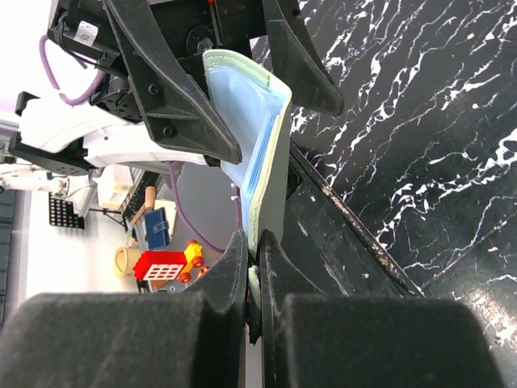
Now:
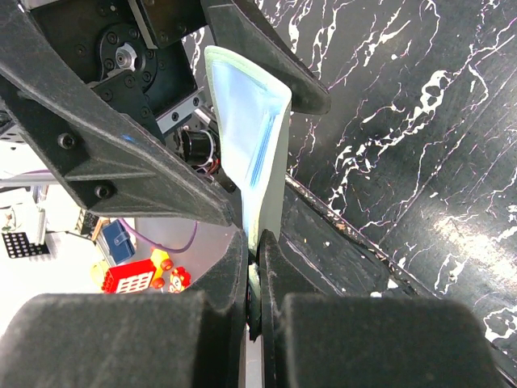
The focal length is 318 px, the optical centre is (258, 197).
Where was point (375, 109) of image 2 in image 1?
[445, 153]
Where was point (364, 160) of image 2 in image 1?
[423, 200]
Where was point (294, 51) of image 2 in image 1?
[372, 84]
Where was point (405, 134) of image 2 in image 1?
[473, 183]
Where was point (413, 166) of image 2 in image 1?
[475, 216]
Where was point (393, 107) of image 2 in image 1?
[464, 154]
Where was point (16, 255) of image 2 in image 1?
[55, 223]
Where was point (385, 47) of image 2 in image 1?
[468, 95]
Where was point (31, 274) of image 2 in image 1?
[63, 244]
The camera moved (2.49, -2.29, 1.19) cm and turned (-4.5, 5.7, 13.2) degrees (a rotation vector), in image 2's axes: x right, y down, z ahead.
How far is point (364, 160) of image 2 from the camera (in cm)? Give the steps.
In image 1: (423, 200)
Lens distortion: small
With the camera's turn undone = (423, 200) rotated by (4.5, -5.7, -13.2) degrees = (380, 143)
Shift in y = 143 - 160 = -17 px
Pixels from centre = 143 - 197 = -54 px
Depth = (focal length * move down - pixels from centre * move ahead) / shift = (318 * (-2.29) - (-54) * 1.19) / (-17) = (-728.22 - (-64.26)) / (-17) = -663.96 / (-17) = 39.1 cm
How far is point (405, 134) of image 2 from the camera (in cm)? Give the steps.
In image 1: (473, 183)
Lens distortion: small
With the camera's turn undone = (473, 183) rotated by (4.5, -5.7, -13.2) degrees = (421, 116)
Shift in y = 116 - 134 = -18 px
Pixels from centre = 116 - 197 = -81 px
Depth = (focal length * move down - pixels from centre * move ahead) / shift = (318 * (-2.29) - (-81) * 1.19) / (-18) = (-728.22 - (-96.39)) / (-18) = -631.83 / (-18) = 35.1 cm
